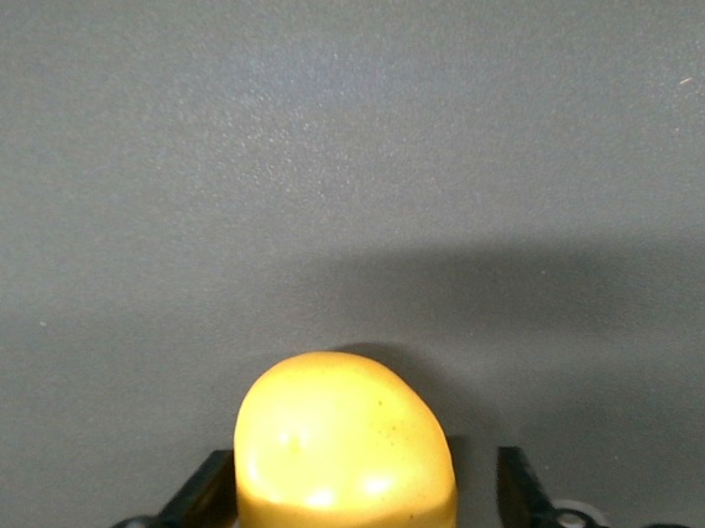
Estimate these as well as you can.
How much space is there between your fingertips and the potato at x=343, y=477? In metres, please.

Looks like 0.052 m.

